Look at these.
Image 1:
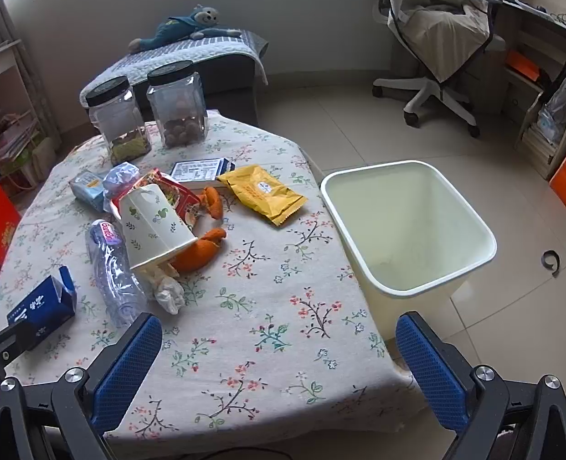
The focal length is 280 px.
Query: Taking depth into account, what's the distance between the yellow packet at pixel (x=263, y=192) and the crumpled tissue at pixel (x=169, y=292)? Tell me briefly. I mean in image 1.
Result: Looks like 0.196 meters.
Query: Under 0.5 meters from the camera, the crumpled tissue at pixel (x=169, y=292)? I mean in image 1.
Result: Yes
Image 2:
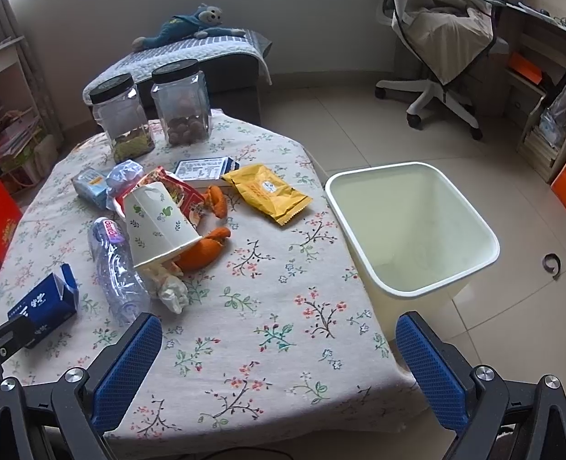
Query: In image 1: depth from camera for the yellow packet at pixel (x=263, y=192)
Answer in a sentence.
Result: The depth is 0.400 meters.
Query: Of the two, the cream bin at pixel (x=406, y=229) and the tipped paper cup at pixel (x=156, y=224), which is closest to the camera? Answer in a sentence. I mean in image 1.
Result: Pretty sure it's the tipped paper cup.
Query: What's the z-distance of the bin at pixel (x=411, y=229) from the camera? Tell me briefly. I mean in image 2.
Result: 0.522 meters from the camera.
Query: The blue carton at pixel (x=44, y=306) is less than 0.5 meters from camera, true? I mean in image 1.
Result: Yes
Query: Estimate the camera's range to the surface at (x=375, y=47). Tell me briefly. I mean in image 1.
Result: Depth: 1.265 meters.
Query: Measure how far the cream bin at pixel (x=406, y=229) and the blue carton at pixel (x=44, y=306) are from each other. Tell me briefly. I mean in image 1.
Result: Best guess: 0.622 meters.
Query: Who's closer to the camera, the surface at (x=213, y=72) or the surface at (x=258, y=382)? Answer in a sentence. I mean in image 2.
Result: The surface at (x=258, y=382) is closer.
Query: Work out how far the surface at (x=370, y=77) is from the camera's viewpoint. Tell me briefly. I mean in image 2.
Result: Roughly 1.366 meters from the viewpoint.
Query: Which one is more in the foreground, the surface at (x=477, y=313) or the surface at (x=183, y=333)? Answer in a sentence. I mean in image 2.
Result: It's the surface at (x=183, y=333).
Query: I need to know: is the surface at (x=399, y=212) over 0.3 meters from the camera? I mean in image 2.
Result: Yes
